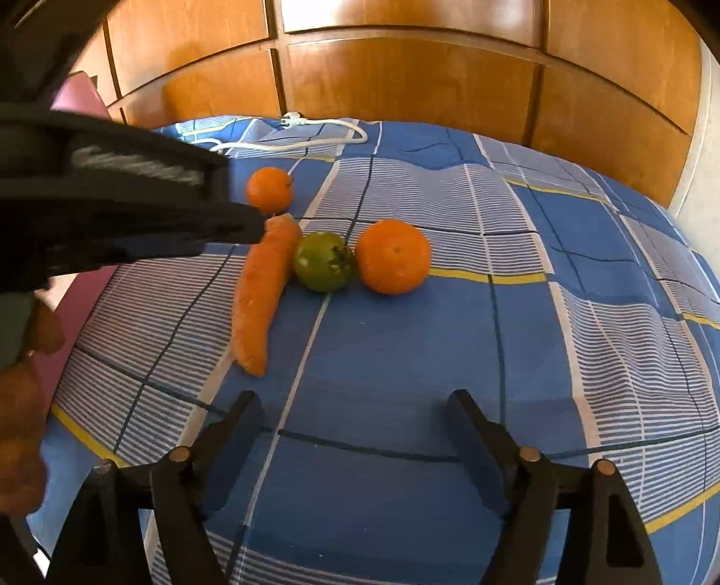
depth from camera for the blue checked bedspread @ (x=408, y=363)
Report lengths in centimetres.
12.8
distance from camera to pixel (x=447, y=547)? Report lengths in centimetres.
6.9
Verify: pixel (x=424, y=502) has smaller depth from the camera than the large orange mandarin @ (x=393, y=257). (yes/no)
Yes
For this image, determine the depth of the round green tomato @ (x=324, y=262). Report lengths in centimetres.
14.4
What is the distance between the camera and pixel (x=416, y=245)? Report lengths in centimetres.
14.5
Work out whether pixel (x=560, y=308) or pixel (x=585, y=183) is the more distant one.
pixel (x=585, y=183)
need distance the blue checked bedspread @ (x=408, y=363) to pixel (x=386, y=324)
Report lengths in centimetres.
2.4
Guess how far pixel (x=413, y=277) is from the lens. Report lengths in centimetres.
14.5
